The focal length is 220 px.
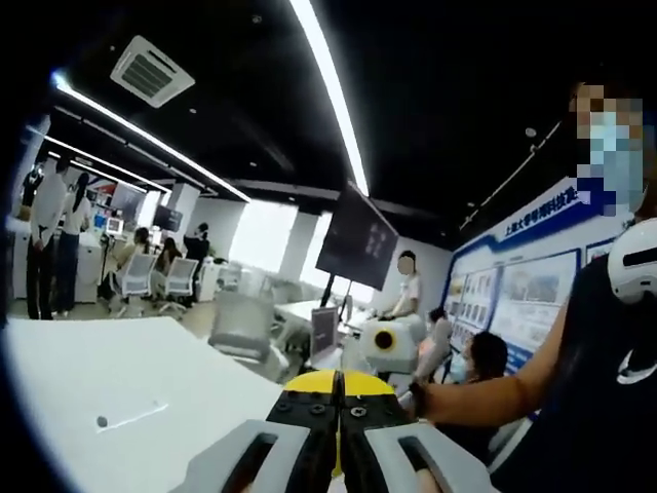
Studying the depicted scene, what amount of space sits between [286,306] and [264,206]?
3.856m

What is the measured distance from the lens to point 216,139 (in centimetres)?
275.2

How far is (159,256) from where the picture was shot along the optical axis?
91.77 inches

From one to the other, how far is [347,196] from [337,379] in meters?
0.745

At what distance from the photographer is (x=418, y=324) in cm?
25.3

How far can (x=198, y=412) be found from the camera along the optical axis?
1.416ft

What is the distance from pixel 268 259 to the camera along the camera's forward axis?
16.767ft

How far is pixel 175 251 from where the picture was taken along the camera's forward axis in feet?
8.013

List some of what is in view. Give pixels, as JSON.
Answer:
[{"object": "blue wall banner", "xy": [554, 200]}, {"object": "display boards", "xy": [533, 297]}]

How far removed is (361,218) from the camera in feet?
2.902

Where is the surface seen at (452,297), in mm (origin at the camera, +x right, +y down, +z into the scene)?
(1975, 505, 3448)

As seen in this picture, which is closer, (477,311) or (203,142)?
(477,311)

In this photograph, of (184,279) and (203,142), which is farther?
(203,142)

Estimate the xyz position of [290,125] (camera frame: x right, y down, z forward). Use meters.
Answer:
(-0.656, -1.874, 2.351)

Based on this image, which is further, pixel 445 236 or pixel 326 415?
pixel 445 236

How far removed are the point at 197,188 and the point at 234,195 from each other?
1400 mm

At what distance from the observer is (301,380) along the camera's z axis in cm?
9.2

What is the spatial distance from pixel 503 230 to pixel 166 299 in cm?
486.9
